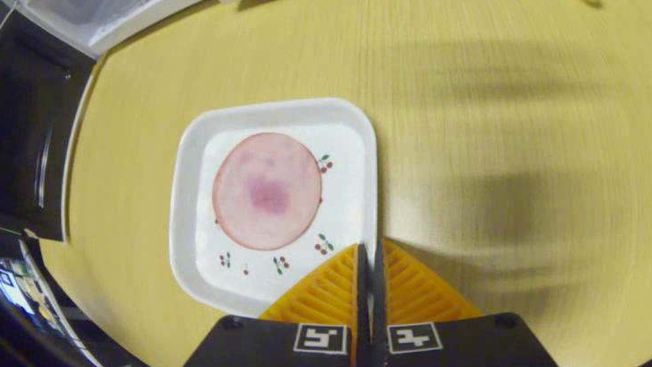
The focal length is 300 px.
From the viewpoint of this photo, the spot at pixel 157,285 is 0.21 meters away.
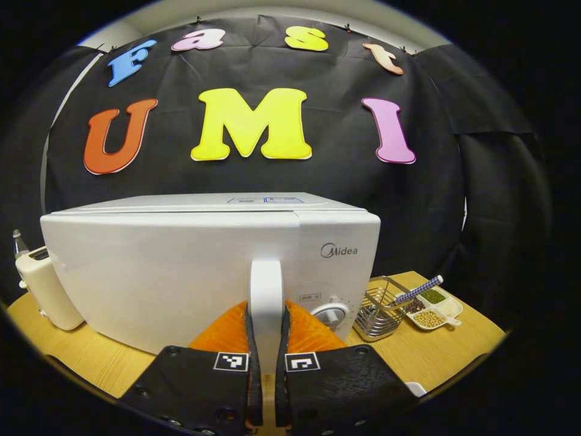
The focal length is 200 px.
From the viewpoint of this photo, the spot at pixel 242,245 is 0.13 meters away.
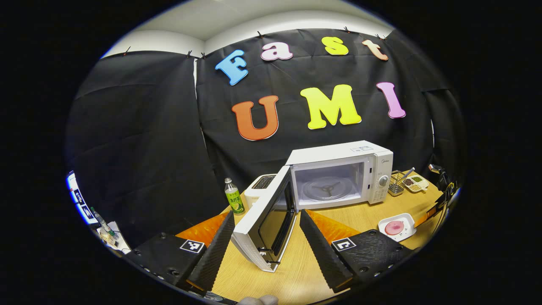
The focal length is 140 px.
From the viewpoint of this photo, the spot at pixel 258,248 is 0.18 meters away.
